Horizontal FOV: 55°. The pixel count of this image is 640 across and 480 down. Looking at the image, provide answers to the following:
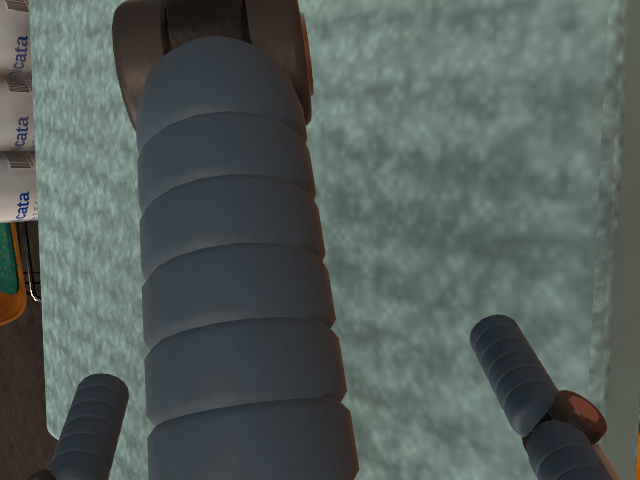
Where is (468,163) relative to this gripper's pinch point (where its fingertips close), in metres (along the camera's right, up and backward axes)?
(0.086, 0.047, -0.136)

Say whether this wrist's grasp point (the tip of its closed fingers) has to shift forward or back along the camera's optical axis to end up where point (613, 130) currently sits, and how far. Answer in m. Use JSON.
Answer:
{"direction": "forward", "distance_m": 0.094}

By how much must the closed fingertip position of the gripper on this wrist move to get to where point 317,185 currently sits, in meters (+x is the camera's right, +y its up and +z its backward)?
(0.009, 0.043, -0.216)

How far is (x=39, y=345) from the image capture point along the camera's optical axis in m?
3.423

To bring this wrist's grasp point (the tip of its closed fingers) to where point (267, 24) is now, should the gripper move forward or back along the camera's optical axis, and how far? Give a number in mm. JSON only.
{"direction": "back", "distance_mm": 119}

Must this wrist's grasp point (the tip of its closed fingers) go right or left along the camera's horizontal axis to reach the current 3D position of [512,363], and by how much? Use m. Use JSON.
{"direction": "right", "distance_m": 0.065}

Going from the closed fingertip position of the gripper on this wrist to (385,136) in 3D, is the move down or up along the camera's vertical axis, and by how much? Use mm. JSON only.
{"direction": "up", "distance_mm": 67}

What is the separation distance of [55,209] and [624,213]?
61.2 centimetres

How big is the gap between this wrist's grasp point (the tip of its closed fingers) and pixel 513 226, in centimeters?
16.0

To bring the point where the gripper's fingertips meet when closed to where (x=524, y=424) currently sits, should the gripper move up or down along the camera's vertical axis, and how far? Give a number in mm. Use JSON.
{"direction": "down", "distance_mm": 42}

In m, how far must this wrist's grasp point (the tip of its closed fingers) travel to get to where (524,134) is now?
0.167

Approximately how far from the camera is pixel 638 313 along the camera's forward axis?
12.09 inches

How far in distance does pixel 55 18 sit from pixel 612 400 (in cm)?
65.1

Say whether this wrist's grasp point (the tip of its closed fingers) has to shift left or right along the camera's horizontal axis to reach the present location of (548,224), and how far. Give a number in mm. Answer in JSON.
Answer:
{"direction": "right", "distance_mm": 117}

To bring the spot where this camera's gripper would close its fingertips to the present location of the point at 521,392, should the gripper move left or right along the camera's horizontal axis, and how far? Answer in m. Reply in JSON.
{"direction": "right", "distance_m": 0.065}

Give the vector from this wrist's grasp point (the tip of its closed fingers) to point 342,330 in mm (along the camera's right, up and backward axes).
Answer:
(24, -50, -209)

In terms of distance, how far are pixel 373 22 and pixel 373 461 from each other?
0.262 metres

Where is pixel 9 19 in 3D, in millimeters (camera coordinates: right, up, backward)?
(-376, 267, -737)

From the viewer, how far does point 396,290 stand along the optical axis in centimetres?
35.1

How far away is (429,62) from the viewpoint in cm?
32.4
